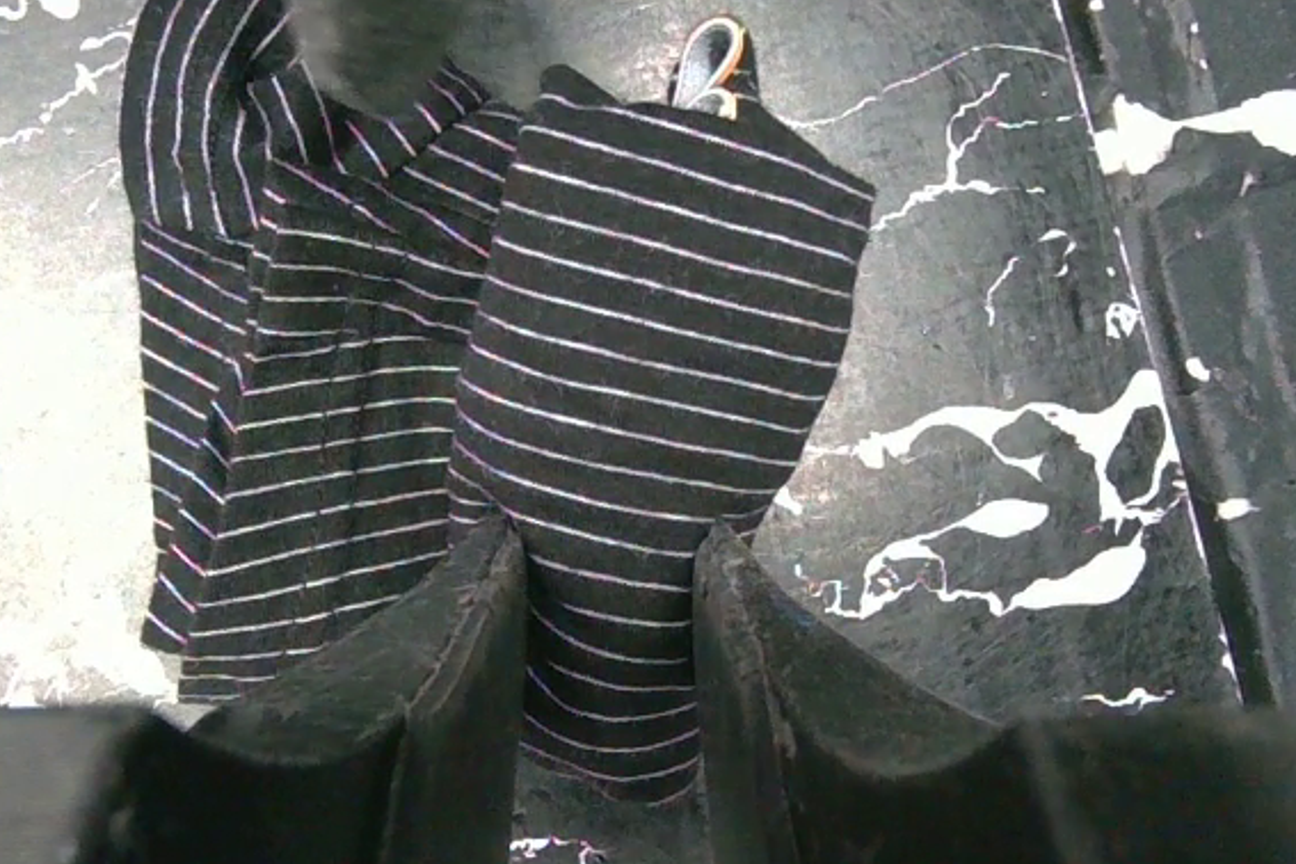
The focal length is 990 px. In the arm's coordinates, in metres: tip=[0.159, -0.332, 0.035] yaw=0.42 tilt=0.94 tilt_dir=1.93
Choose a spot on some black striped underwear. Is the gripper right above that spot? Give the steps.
Black striped underwear: pixel (497, 307)
Spot straight below the gripper: (608, 535)
Offset right in the image ≈ -0.017 m
Offset up in the image ≈ 0.032 m
Image right, in the arm's axes = (cos(yaw), sin(yaw)) = (cos(0.42), sin(0.42)) = (0.913, 0.408)
Image up, in the arm's axes = (-sin(yaw), cos(yaw)) = (-0.408, 0.913)
Move = offset right × image right + offset up × image up = -0.017 × (0.913, 0.408) + 0.032 × (-0.408, 0.913) = (-0.029, 0.022) m
Target = tip + move = (0.159, -0.332) + (-0.029, 0.022) = (0.130, -0.310) m
Distance to move = √((-0.029)² + 0.022²) = 0.036 m
Lined up (within 0.02 m)? 0.036 ≥ 0.02, so no
